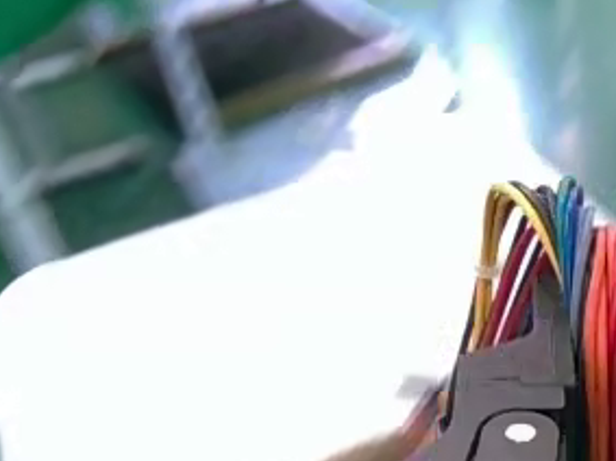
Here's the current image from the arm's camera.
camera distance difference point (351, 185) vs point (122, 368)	14.1 cm
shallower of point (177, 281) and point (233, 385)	point (233, 385)
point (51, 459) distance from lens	78.3 cm
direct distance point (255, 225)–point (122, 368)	20.8 cm
